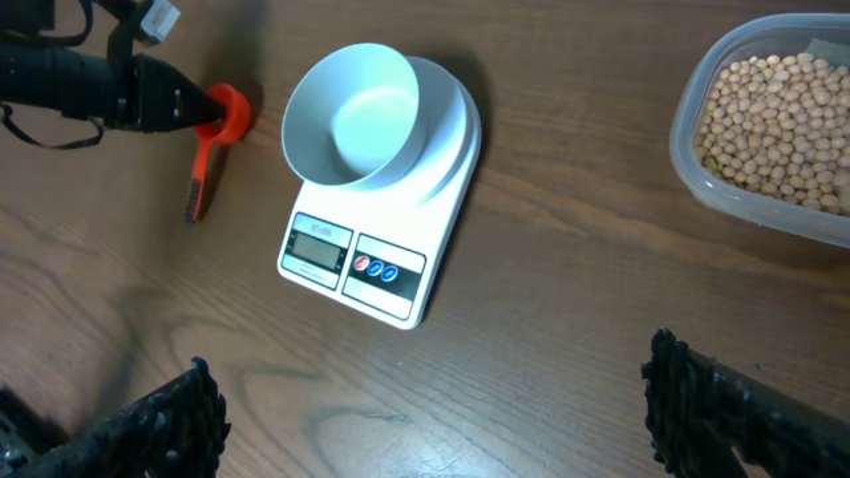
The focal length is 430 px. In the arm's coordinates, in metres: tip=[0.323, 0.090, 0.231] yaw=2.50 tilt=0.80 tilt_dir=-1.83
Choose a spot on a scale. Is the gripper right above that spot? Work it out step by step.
Scale: pixel (367, 237)
Spot straight below the gripper: (543, 379)
Error right in the image ~ -0.134 m
Error up in the image ~ 0.113 m
Image right, in the arm's axes = (cos(yaw), sin(yaw)) = (cos(2.50), sin(2.50)) = (-0.801, 0.598)
Image up, in the arm's axes = (-sin(yaw), cos(yaw)) = (-0.598, -0.801)
Move = error right * image right + error up * image up = -0.134 * (-0.801, 0.598) + 0.113 * (-0.598, -0.801) = (0.040, -0.171) m
Target = tip + move = (0.323, 0.090) + (0.040, -0.171) = (0.363, -0.081) m
Distance to move = sqrt(0.040**2 + (-0.171)**2) = 0.176 m
Lined up (within 0.02 m)? 0.176 >= 0.02, so no
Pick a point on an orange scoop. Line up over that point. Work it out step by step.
Orange scoop: pixel (222, 134)
Spot straight below the gripper: (543, 379)
Error right in the image ~ -0.314 m
Error up in the image ~ 0.245 m
Image right, in the arm's axes = (cos(yaw), sin(yaw)) = (cos(2.50), sin(2.50)) = (-0.801, 0.598)
Image up, in the arm's axes = (-sin(yaw), cos(yaw)) = (-0.598, -0.801)
Move = error right * image right + error up * image up = -0.314 * (-0.801, 0.598) + 0.245 * (-0.598, -0.801) = (0.105, -0.384) m
Target = tip + move = (0.323, 0.090) + (0.105, -0.384) = (0.428, -0.294) m
Distance to move = sqrt(0.105**2 + (-0.384)**2) = 0.398 m
Lined up already (within 0.02 m)? 0.398 >= 0.02, so no
